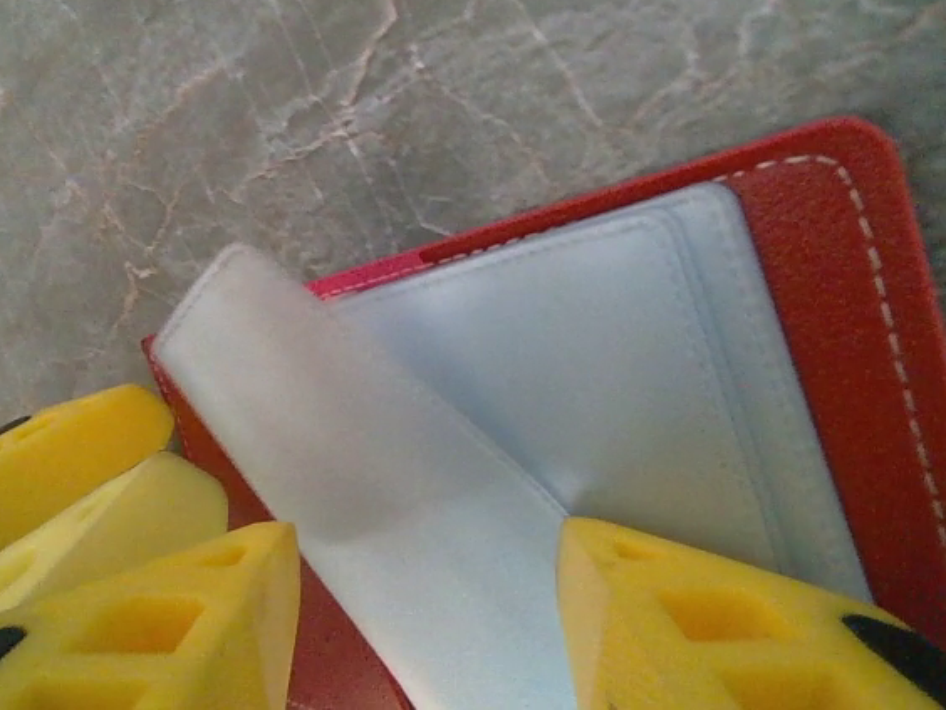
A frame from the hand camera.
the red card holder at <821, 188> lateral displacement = right by 3.9 cm
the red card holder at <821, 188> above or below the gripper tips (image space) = above
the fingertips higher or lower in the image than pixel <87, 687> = higher
